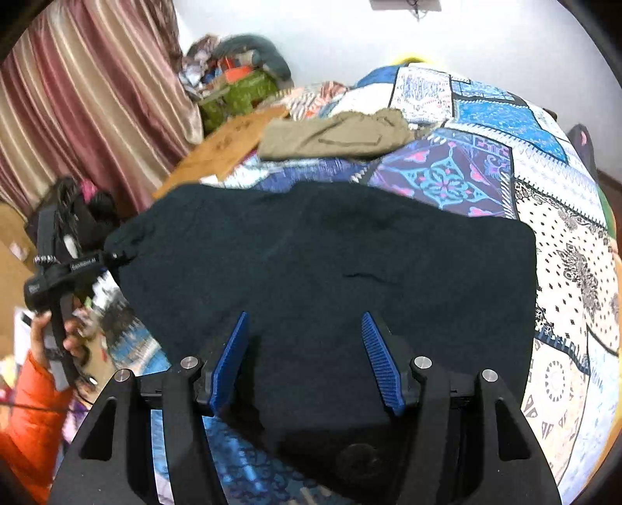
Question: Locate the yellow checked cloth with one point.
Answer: I can't tell, because I don't see any yellow checked cloth.

Question: Which one is closer to the lens, the surface at (461, 341) or the surface at (418, 279), in this image? Answer in a sentence.
Answer: Between the surface at (461, 341) and the surface at (418, 279), the one more in the foreground is the surface at (461, 341).

Question: which one closer to camera, the khaki garment at (334, 136) or the surface at (432, 436)? Answer in a sentence.
Answer: Checking the khaki garment at (334, 136) against the surface at (432, 436), the one with less depth is the surface at (432, 436).

